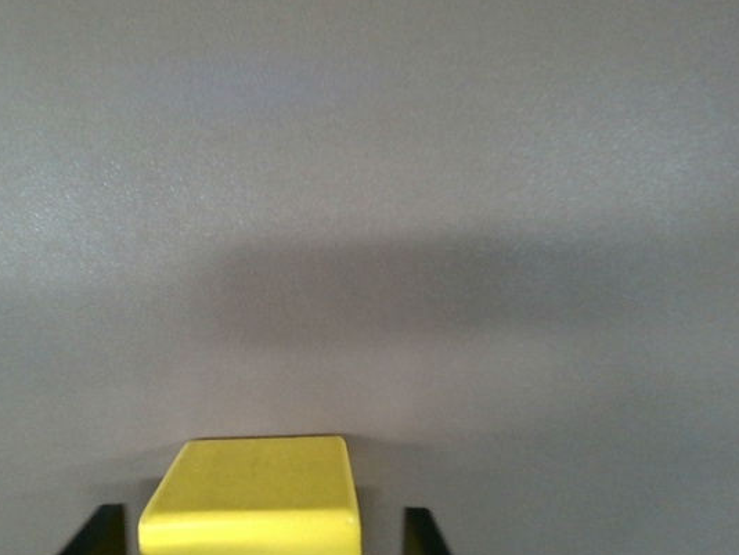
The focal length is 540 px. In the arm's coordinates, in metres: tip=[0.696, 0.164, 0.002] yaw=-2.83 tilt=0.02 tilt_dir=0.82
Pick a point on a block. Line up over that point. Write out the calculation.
Block: pixel (249, 529)
Going straight down, the gripper lands at: (269, 526)
Gap right in the image ~ -0.001 m
Gap up in the image ~ 0.021 m
Image right, in the arm's axes = (cos(yaw), sin(yaw)) = (cos(-2.83), sin(-2.83)) = (-0.952, -0.307)
Image up, in the arm's axes = (-sin(yaw), cos(yaw)) = (0.307, -0.952)
Move = gap right * image right + gap up * image up = -0.001 * (-0.952, -0.307) + 0.021 * (0.307, -0.952) = (0.007, -0.020) m
Target = tip + move = (0.696, 0.164) + (0.007, -0.020) = (0.703, 0.144) m
Distance to move = sqrt(0.007**2 + (-0.020)**2) = 0.021 m
Lined up already (within 0.02 m)? 0.021 >= 0.02, so no
